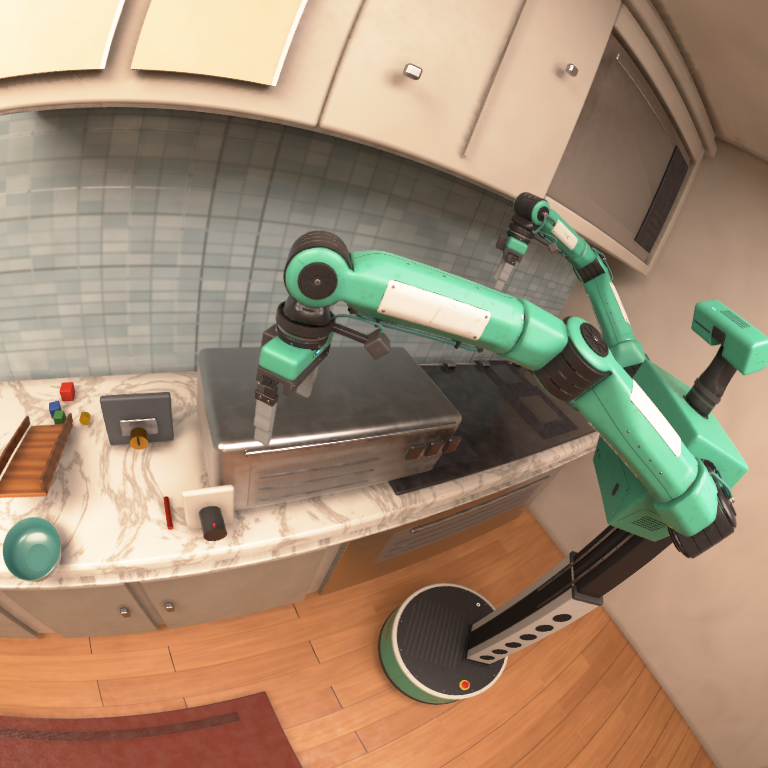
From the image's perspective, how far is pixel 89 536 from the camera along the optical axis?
62.6cm

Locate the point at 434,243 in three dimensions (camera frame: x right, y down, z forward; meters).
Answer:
(0.194, -0.539, 1.341)

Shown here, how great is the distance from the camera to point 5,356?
2.486ft

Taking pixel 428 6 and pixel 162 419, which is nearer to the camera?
pixel 428 6

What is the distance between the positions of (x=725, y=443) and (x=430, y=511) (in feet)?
2.862

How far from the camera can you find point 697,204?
1.346 metres

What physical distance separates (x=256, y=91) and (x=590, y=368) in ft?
2.276

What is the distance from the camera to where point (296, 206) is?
101.3 cm

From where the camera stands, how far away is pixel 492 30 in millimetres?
528

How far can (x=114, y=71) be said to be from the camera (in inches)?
12.82

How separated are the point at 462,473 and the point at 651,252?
1530 mm

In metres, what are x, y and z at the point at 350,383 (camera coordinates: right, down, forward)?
(-0.092, -0.001, 1.010)

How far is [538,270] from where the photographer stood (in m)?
1.726

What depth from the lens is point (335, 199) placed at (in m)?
1.055

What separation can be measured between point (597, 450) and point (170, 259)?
1.301 metres

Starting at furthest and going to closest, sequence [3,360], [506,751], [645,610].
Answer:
1. [645,610]
2. [506,751]
3. [3,360]

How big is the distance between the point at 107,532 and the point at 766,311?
271.5 cm

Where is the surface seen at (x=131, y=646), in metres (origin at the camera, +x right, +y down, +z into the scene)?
(-1.071, 1.114, 1.024)

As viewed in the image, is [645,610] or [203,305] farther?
[645,610]

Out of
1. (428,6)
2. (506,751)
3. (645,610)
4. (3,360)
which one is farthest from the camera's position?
(645,610)

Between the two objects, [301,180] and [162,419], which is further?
[301,180]

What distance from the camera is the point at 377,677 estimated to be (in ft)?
4.298

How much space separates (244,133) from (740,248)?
2266 mm
